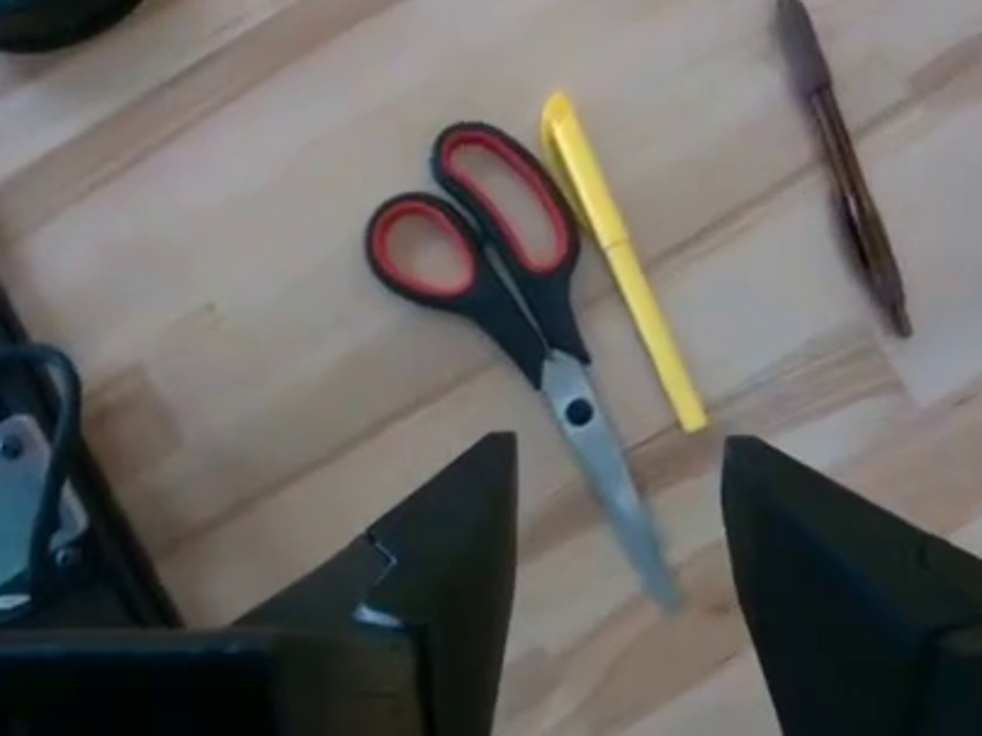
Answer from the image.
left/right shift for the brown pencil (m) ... right by 0.10
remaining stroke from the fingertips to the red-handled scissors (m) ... 0.19
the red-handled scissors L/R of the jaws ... left
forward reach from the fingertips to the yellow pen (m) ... 0.19
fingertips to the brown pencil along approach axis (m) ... 0.20
